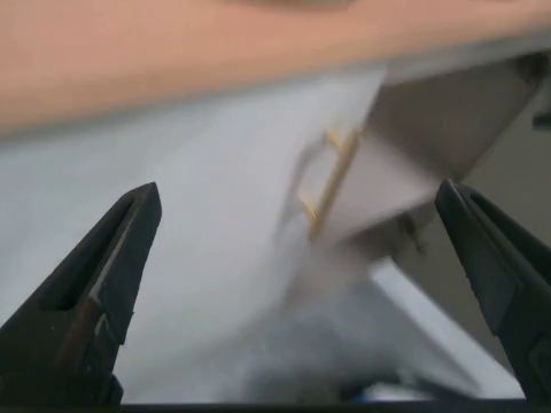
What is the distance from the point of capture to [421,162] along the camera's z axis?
0.744m

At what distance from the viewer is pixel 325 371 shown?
88.0 cm

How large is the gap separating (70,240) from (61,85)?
0.117 metres

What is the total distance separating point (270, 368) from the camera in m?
0.850

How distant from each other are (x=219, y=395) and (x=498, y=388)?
2.426 feet

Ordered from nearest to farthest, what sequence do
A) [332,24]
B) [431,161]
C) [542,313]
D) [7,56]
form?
[542,313] < [7,56] < [332,24] < [431,161]

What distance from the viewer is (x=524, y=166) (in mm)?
600

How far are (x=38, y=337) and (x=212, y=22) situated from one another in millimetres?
162

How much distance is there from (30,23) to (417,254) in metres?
0.835

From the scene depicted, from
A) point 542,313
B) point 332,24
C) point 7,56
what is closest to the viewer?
point 542,313

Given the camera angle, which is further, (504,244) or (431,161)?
(431,161)

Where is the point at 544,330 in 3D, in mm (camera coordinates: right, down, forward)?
(58, 27, 79)

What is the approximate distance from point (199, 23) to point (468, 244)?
153 millimetres

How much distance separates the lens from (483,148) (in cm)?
64.7

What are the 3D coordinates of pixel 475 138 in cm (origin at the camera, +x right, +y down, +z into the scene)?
(35.2, -12.0, 65.4)

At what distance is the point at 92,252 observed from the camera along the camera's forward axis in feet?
0.304

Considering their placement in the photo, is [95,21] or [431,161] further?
[431,161]

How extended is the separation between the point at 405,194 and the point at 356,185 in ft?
0.310

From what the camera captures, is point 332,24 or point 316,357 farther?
point 316,357

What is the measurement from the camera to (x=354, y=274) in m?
0.863

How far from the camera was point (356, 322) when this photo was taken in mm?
976

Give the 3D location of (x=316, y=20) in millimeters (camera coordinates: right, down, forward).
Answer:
(23, -105, 209)

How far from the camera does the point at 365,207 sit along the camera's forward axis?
0.633 meters
